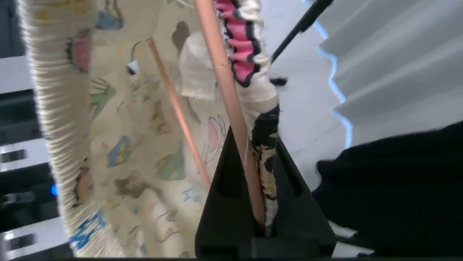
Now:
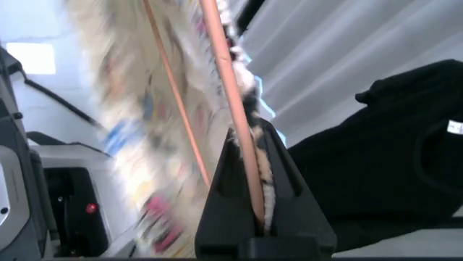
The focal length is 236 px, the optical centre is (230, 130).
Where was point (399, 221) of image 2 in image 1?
out of view
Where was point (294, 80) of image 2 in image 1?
[375, 64]
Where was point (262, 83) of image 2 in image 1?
[335, 64]
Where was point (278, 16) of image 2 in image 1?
out of view
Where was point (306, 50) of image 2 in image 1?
[398, 29]
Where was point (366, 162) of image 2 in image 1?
out of view
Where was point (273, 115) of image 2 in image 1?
[342, 101]
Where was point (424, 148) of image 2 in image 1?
out of view
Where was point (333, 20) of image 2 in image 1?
out of view
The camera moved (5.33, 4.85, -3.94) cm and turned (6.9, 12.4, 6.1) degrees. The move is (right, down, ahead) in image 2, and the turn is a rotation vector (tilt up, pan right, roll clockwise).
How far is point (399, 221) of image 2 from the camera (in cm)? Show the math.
Same point in image 1: out of view, so can't triangulate
Depth ≈ 34.1 cm
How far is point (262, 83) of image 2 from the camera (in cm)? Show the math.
Same point in image 1: (335, 64)
Lens distortion: small
With the camera's turn undone = (335, 64) rotated by (-6.9, -12.4, -6.1) degrees = (271, 90)
Shift in x = 271 - 262 = 9 px, too small to triangulate
Depth ≈ 151.1 cm
